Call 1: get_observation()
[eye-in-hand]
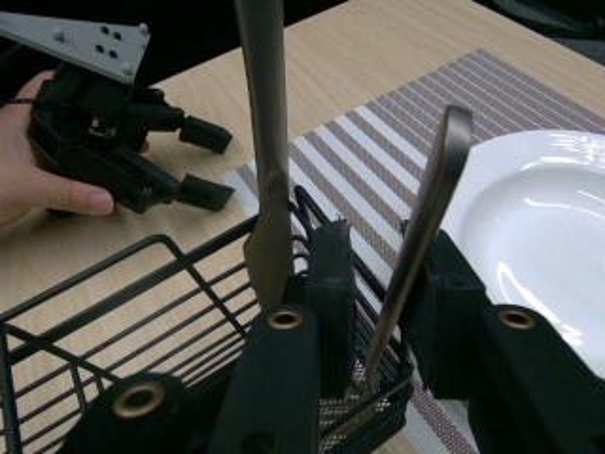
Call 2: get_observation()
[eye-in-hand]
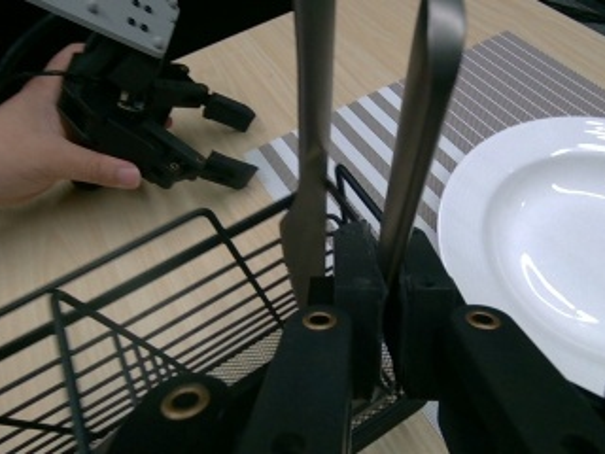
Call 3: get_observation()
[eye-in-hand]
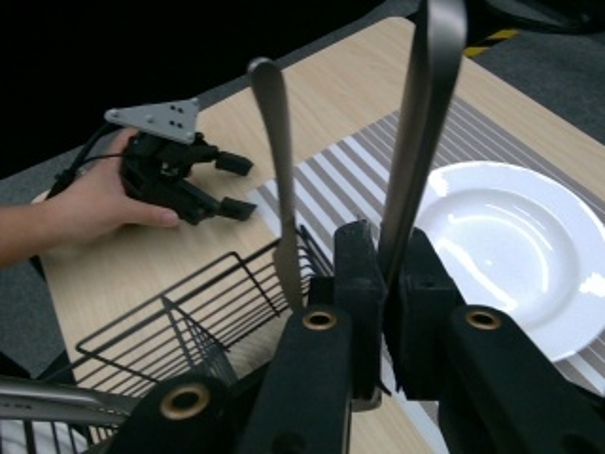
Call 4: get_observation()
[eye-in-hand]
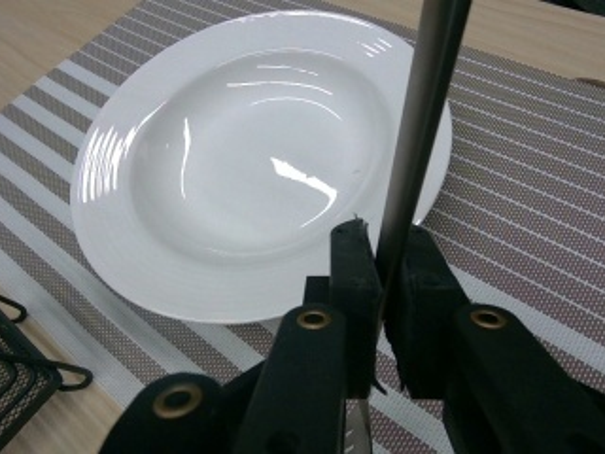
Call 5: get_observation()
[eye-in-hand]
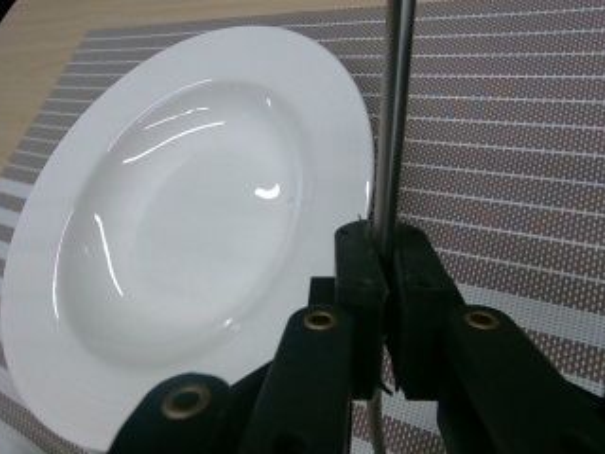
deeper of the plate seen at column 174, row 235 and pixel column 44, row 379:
The plate seen at column 174, row 235.
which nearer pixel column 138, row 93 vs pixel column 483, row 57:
Pixel column 483, row 57.
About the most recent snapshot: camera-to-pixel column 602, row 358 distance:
0.129 m.
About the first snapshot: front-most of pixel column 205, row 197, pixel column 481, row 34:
Pixel column 205, row 197.
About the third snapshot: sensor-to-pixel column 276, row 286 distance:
0.410 m.
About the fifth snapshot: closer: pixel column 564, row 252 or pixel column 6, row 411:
Pixel column 564, row 252.
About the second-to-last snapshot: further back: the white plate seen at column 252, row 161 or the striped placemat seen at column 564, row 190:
The white plate.
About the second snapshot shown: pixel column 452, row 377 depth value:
0.069 m.
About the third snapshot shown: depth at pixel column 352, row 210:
0.452 m.
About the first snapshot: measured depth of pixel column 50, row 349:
0.146 m.
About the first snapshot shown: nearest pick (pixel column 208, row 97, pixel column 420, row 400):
Pixel column 420, row 400.
